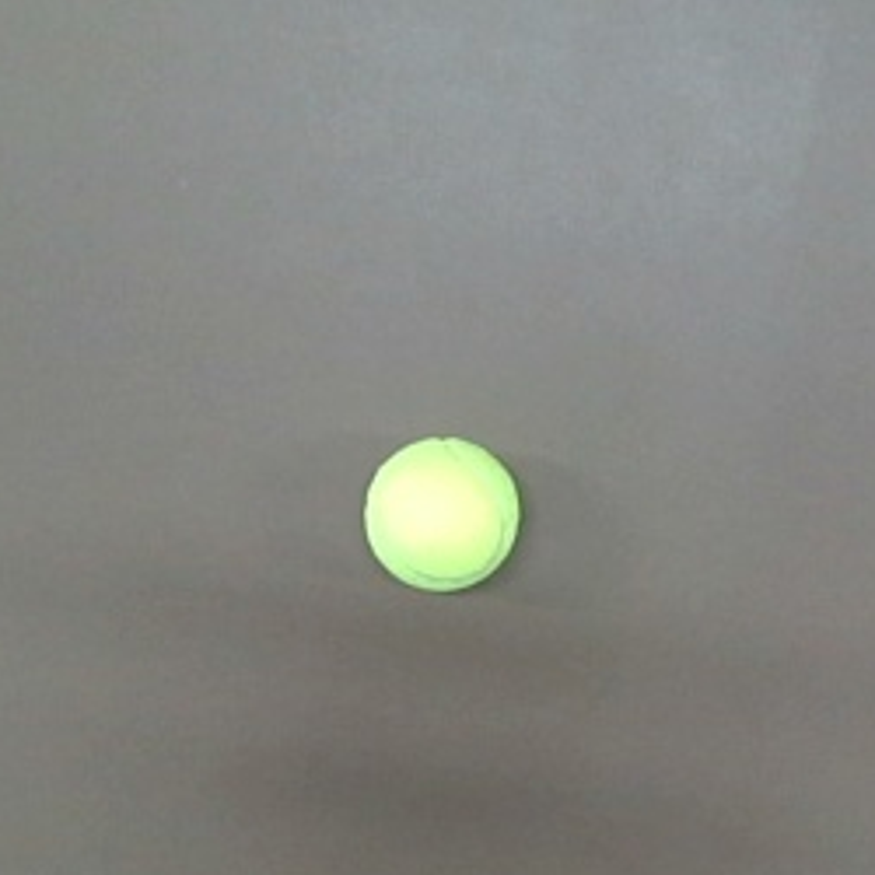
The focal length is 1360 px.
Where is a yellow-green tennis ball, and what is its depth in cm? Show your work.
Position in the image: (439, 502)
Endpoints: (365, 514), (519, 514)
Apparent size = 519 − 365 = 154 px
Actual size ≈ 6.5 cm
Distance from the camera = focal length × actual size ÷ apparent size = 1360 × 6.5 ÷ 154 = 57.4 cm
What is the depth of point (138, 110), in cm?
59.4
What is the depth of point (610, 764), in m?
0.63
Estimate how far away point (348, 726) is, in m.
0.64
